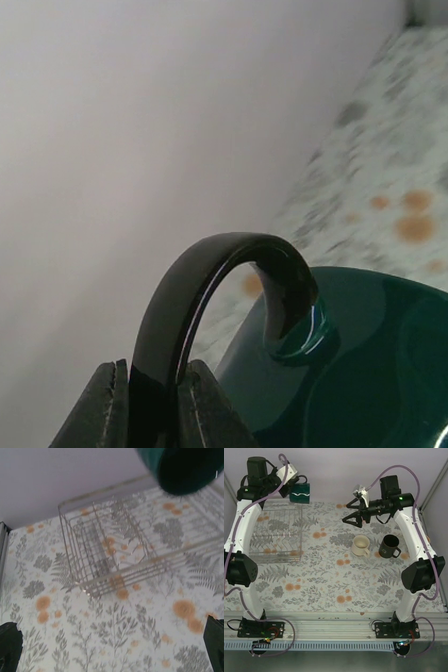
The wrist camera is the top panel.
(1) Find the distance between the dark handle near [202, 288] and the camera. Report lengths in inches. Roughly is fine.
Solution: 4 inches.
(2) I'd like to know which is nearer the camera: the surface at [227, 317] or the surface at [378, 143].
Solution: The surface at [227, 317].
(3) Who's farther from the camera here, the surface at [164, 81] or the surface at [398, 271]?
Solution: The surface at [398, 271].
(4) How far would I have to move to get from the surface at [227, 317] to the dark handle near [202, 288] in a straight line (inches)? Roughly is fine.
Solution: 18 inches.
